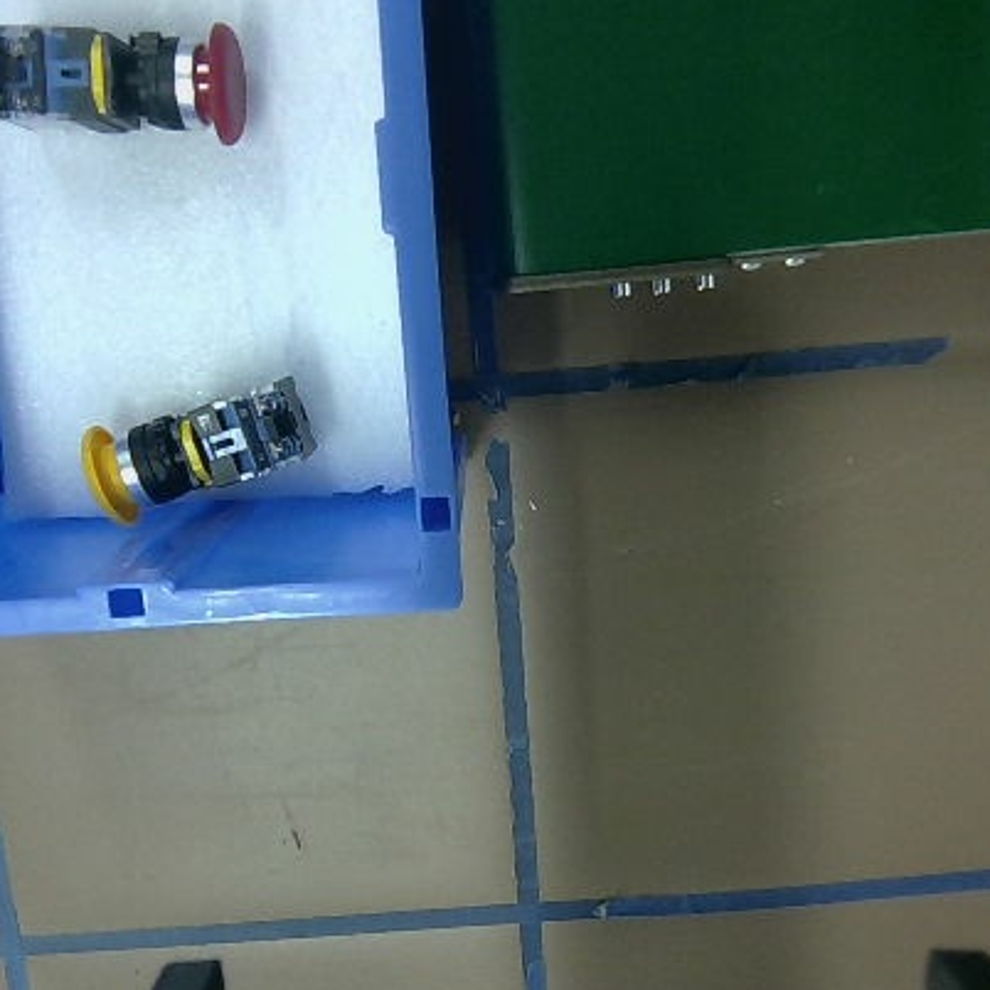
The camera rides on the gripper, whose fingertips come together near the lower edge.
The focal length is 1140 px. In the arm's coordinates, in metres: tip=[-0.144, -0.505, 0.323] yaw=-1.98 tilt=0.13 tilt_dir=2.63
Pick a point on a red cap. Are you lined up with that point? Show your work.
Red cap: pixel (215, 62)
Spot straight below the gripper: (517, 527)
Error right in the picture: about -0.104 m
Error up in the picture: about 0.171 m
Picture right, in the arm's axes = (cos(yaw), sin(yaw)) = (cos(-1.98), sin(-1.98)) = (-0.398, -0.917)
Picture up, in the arm's axes = (-sin(yaw), cos(yaw)) = (0.917, -0.398)
Move = error right * picture right + error up * picture up = -0.104 * (-0.398, -0.917) + 0.171 * (0.917, -0.398) = (0.198, 0.027) m
Goal = tip + move = (-0.144, -0.505) + (0.198, 0.027) = (0.054, -0.478) m
Distance to move = sqrt(0.198^2 + 0.027^2) = 0.200 m
Lined up (within 0.02 m)? 0.200 >= 0.02, so no
